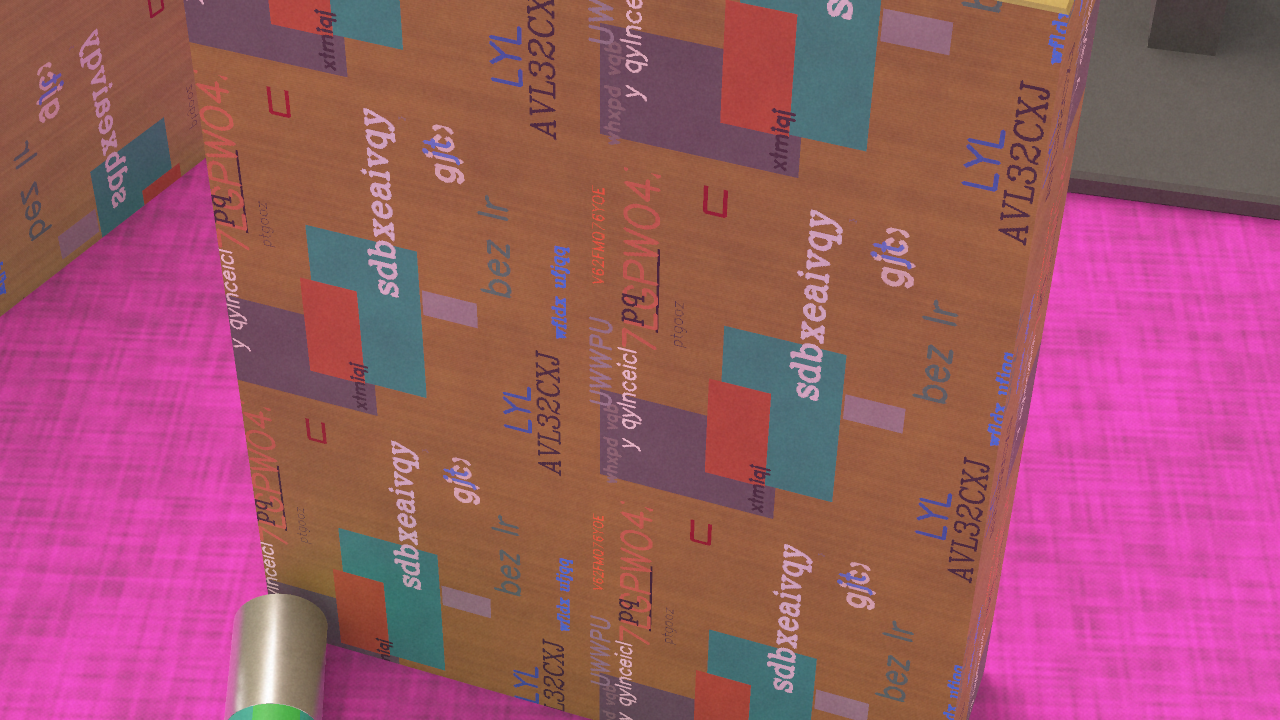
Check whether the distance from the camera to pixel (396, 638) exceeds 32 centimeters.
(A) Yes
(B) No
A
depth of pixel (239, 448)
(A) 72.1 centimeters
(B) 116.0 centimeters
A
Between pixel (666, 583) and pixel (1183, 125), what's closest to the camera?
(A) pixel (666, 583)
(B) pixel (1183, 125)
A
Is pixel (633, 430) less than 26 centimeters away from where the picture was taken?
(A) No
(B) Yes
A
